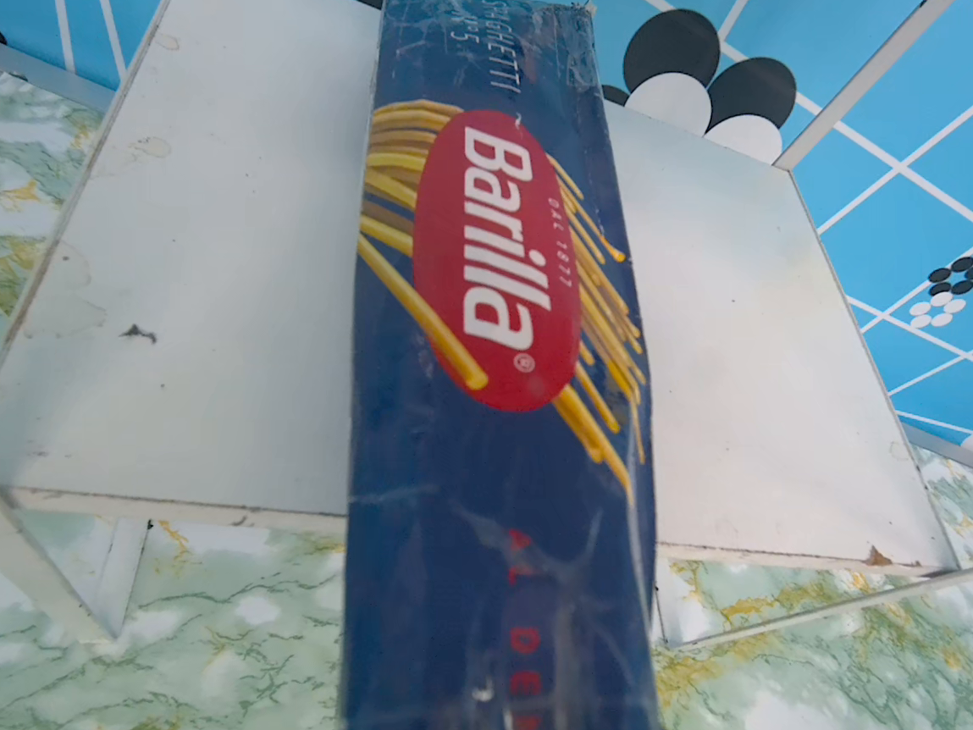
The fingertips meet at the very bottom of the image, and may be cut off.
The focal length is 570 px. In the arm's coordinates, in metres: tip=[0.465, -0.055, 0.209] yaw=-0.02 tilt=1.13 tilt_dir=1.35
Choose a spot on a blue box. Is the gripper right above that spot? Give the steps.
Blue box: at (494, 431)
Spot straight below the gripper: (491, 703)
Error right in the picture ≈ -0.013 m
Error up in the picture ≈ 0.027 m
Picture right, in the arm's axes = (cos(yaw), sin(yaw)) = (cos(-0.02), sin(-0.02)) = (1.000, -0.020)
Picture up, in the arm's axes = (-sin(yaw), cos(yaw)) = (0.020, 1.000)
Move = error right × picture right + error up × picture up = -0.013 × (1.000, -0.020) + 0.027 × (0.020, 1.000) = (-0.012, 0.027) m
New position = tip + move = (0.465, -0.055) + (-0.012, 0.027) = (0.453, -0.028) m
Distance to move = √((-0.012)² + 0.027²) = 0.030 m
Lined up (within 0.02 m)? 0.030 ≥ 0.02, so no
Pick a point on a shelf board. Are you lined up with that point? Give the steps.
Shelf board: at (193, 298)
Spot straight below the gripper: (491, 703)
Error right in the picture ≈ -0.068 m
Error up in the picture ≈ 0.083 m
Picture right, in the arm's axes = (cos(yaw), sin(yaw)) = (cos(-0.02), sin(-0.02)) = (1.000, -0.020)
Picture up, in the arm's axes = (-sin(yaw), cos(yaw)) = (0.020, 1.000)
Move = error right × picture right + error up × picture up = -0.068 × (1.000, -0.020) + 0.083 × (0.020, 1.000) = (-0.066, 0.084) m
New position = tip + move = (0.465, -0.055) + (-0.066, 0.084) = (0.399, 0.029) m
Distance to move = √((-0.066)² + 0.084²) = 0.107 m
Lined up (within 0.02 m)? 0.107 ≥ 0.02, so no
